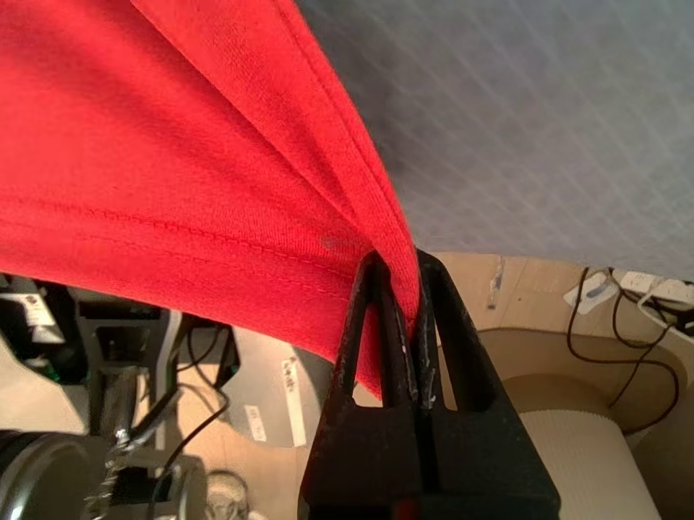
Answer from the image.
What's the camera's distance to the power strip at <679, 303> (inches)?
Looks like 33.3 inches.
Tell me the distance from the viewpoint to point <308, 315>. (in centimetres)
About 13.3 centimetres from the camera.
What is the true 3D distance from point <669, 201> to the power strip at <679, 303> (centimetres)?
Estimated: 90.1 centimetres.
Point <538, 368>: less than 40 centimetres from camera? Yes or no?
No
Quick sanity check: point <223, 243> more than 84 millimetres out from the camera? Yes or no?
Yes
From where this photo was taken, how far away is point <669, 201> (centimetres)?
12.8 centimetres from the camera.
